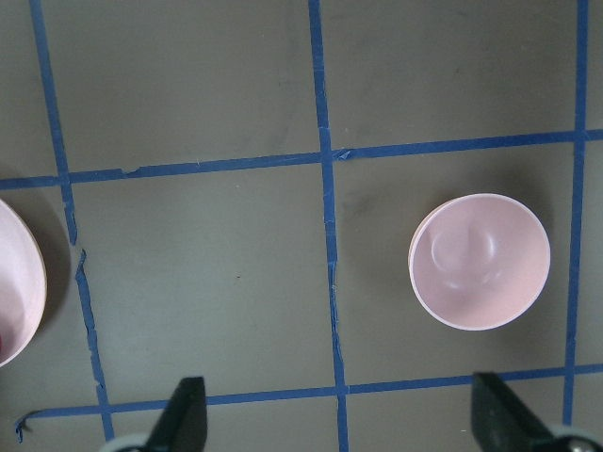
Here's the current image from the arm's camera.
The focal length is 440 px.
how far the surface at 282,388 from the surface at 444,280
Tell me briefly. 19.6 cm
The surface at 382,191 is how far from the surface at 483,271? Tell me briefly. Roughly 12.5 cm.
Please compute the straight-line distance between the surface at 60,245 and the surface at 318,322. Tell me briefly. Estimated: 25.8 cm.
